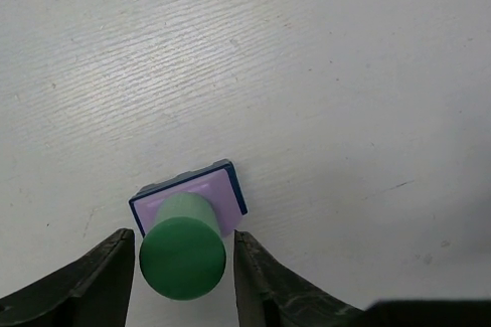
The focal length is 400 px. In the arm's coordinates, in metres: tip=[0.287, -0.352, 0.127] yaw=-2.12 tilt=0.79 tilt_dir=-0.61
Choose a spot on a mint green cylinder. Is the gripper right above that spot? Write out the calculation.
Mint green cylinder: at (182, 254)
Spot straight below the gripper: (182, 239)
Gap right in the picture ≈ 0.000 m
Gap up in the picture ≈ -0.002 m
Picture right, in the arm's axes = (cos(yaw), sin(yaw)) = (cos(-2.12), sin(-2.12)) = (-0.522, -0.853)
Picture up, in the arm's axes = (-sin(yaw), cos(yaw)) = (0.853, -0.522)
Move = gap right × picture right + gap up × picture up = 0.000 × (-0.522, -0.853) + (-0.002) × (0.853, -0.522) = (-0.002, 0.001) m
Goal = tip + move = (0.287, -0.352) + (-0.002, 0.001) = (0.285, -0.351) m
Distance to move = √((-0.002)² + 0.001²) = 0.002 m
Lined up (within 0.02 m)? 0.002 < 0.02, so yes
